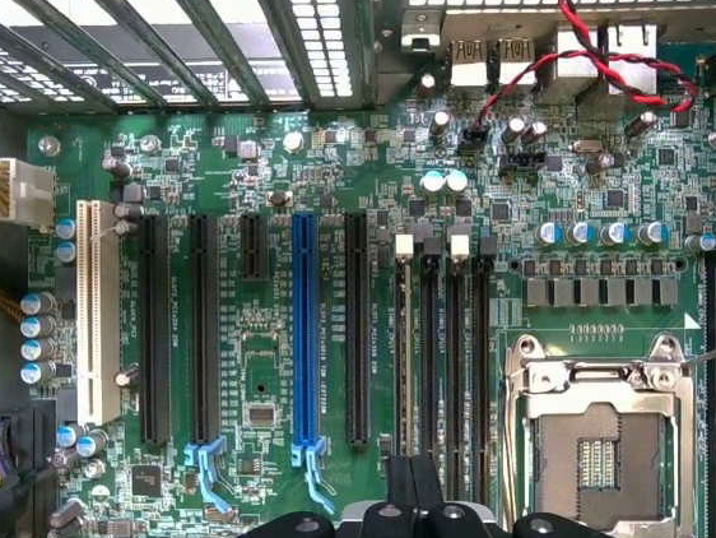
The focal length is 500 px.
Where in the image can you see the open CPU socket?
[600, 462]

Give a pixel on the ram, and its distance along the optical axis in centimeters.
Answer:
[407, 342], 19.7 centimeters

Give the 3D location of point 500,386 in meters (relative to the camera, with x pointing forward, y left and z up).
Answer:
(0.198, -0.057, -0.047)

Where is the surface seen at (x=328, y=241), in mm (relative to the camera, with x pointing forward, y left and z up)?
(204, 12, 11)

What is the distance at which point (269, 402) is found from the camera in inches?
7.98

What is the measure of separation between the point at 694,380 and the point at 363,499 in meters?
0.141

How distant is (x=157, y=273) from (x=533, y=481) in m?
0.171

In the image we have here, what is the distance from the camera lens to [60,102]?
0.651 feet

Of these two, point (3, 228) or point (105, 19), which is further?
point (105, 19)

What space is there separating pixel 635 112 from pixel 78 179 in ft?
0.745

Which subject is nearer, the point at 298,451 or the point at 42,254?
the point at 298,451

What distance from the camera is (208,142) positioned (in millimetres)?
207

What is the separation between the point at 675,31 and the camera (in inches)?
6.99

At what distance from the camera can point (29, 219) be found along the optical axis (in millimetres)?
195

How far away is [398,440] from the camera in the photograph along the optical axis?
0.198m

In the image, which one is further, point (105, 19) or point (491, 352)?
point (105, 19)

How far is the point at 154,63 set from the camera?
210 mm

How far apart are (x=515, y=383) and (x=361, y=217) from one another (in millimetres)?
90

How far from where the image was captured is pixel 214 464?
0.201 m
